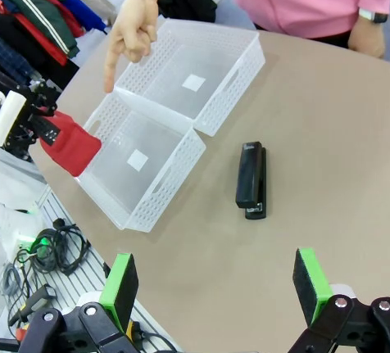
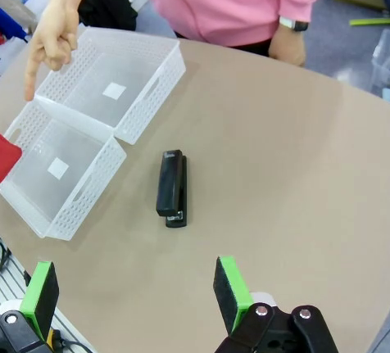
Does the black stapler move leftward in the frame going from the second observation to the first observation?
no
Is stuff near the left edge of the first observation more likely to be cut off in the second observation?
yes
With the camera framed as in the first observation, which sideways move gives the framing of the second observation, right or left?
right
